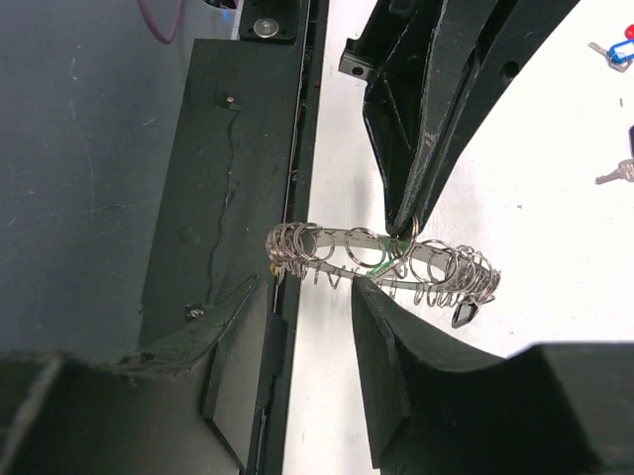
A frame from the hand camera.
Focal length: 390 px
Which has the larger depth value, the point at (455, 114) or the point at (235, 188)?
The point at (235, 188).
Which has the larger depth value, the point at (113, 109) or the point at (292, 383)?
The point at (113, 109).
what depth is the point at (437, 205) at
0.410 m.
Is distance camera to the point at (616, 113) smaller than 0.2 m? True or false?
False.
